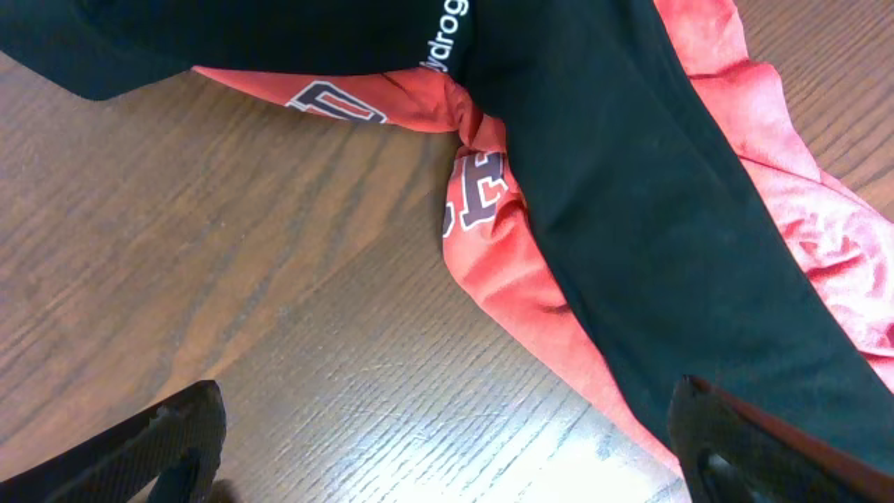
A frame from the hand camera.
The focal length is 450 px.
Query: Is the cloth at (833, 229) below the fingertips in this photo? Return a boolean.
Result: false
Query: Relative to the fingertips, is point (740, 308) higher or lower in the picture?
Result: higher
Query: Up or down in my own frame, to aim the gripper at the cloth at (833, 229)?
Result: down
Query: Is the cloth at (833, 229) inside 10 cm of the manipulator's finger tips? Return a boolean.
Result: false
